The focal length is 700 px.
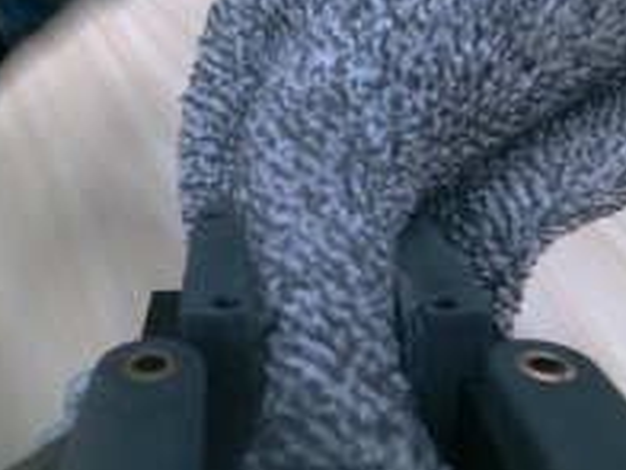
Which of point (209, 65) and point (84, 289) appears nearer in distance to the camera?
point (209, 65)

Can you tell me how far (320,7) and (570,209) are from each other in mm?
44

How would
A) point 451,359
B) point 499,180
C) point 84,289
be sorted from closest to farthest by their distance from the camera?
1. point 451,359
2. point 499,180
3. point 84,289

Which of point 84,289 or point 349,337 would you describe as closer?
point 349,337

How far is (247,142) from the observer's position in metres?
0.092

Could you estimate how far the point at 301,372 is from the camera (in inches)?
3.09

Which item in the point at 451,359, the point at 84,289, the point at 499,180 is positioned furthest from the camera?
the point at 84,289

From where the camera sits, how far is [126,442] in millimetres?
59

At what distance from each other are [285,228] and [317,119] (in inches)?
0.58

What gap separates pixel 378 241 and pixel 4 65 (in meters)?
0.118

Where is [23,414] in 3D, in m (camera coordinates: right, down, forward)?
(-0.090, 0.055, 0.209)

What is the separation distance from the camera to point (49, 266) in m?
0.237

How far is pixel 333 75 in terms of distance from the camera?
8.9 centimetres

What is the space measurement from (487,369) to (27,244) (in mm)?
209

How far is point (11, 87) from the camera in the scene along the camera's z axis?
11.46 inches

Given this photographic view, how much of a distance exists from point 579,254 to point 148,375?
0.180 meters

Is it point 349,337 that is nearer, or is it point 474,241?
point 349,337

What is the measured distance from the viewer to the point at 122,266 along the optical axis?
0.234 metres

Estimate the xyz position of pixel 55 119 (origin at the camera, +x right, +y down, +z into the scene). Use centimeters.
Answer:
(-10.7, -4.8, 27.7)

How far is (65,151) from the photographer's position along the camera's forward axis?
0.267 meters

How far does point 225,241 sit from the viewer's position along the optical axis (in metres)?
0.089

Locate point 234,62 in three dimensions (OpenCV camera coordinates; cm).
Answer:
(-1.2, -2.5, 10.1)
